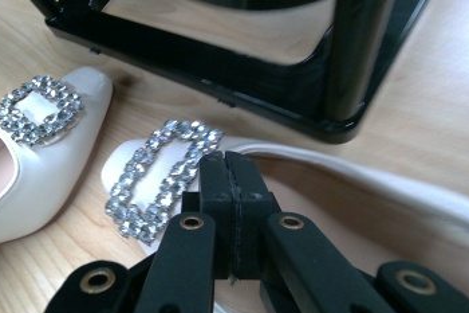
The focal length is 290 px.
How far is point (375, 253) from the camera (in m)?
0.123
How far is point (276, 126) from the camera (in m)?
0.161
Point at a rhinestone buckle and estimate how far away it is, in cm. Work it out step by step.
Position in the image: (32, 133)
Edges: (9, 132), (72, 90)
Apparent size = sqrt((72 - 9)^2 + (132 - 90)^2) = 76 px
Actual size: about 4.1 cm
Depth = focal length * actual size / apparent size = 290 * 4.1 / 76 = 15.6 cm
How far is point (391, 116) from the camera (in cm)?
14.4
